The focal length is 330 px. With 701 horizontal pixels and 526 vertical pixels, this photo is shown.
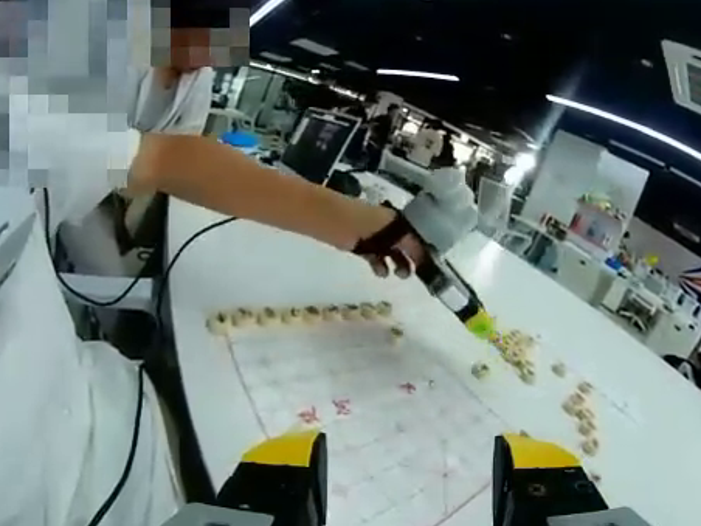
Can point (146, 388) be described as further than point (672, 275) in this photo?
No

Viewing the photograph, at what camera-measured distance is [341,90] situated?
16.973 ft

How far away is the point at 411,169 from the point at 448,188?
4.918 ft

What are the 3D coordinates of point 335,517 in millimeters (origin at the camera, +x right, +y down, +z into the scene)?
(-20, 181, 184)

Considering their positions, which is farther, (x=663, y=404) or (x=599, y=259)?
(x=599, y=259)

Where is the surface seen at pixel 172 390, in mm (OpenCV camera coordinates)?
(-179, 117, 269)

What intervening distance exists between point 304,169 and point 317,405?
0.827 metres

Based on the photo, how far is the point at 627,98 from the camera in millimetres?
2271

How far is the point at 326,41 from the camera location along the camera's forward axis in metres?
4.506

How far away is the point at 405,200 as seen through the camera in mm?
1099

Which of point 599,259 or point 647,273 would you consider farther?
point 647,273

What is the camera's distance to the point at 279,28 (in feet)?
13.967

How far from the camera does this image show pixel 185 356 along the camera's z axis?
0.288 meters

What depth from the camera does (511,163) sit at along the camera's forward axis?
4.328 metres

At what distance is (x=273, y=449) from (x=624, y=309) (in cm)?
531.4

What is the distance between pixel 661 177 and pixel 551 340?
18.095ft

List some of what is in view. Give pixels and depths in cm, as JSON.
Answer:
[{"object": "chessboard sheet", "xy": [372, 429], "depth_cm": 27.5}]

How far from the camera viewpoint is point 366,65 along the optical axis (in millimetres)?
5042
